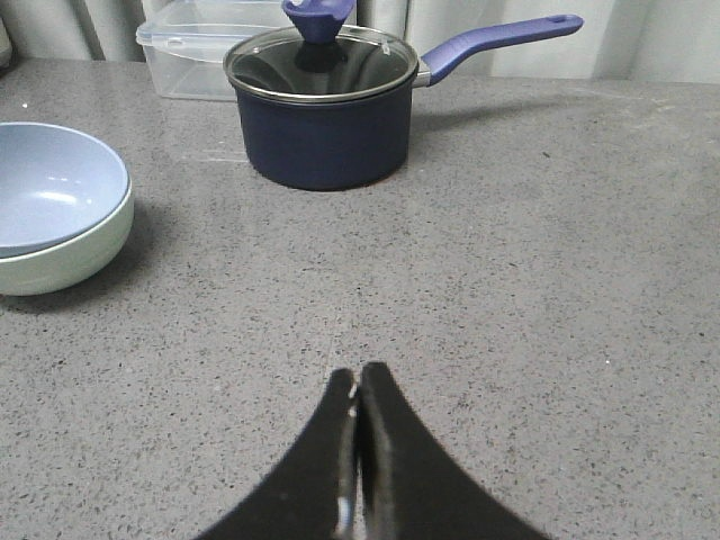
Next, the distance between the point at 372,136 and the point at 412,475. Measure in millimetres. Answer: Just about 414 mm.
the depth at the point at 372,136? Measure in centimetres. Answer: 46.7 cm or so.
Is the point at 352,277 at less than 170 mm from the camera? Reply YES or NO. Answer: NO.
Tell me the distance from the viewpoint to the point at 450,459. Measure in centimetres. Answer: Its depth is about 7.9 cm.
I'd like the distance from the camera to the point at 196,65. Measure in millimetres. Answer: I'd estimate 605 mm.
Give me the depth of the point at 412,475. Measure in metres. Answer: That's 0.074 m.
